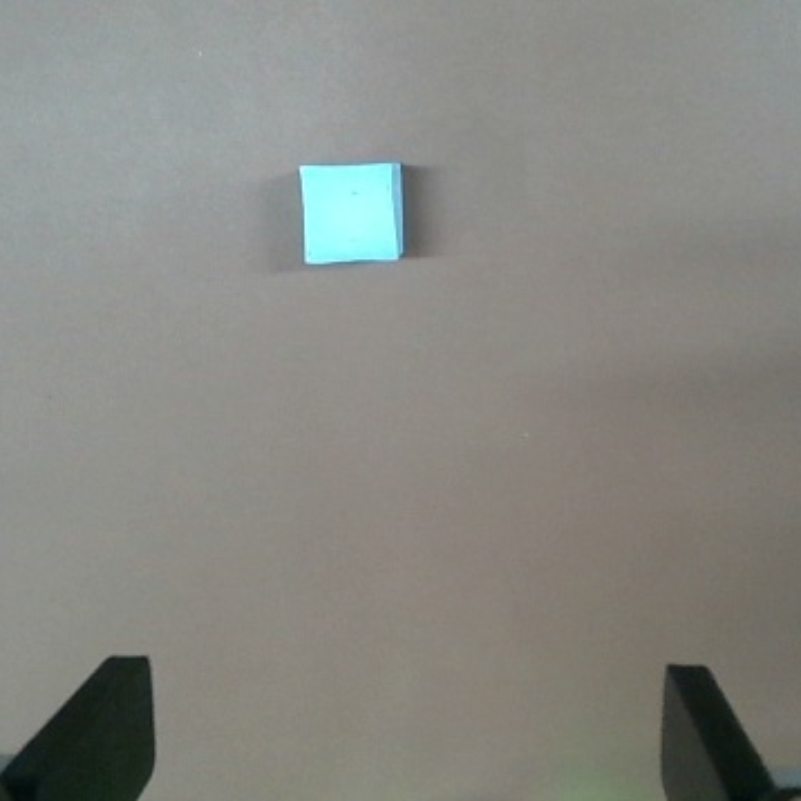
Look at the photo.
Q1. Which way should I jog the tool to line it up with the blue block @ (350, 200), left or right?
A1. Left

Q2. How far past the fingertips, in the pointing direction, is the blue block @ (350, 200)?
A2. 0.393 meters

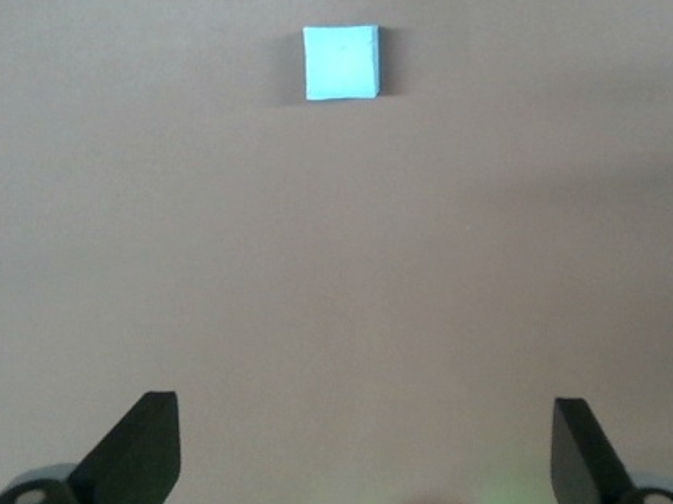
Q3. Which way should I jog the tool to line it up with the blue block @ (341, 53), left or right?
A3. Left

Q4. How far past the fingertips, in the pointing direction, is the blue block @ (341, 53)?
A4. 0.387 meters

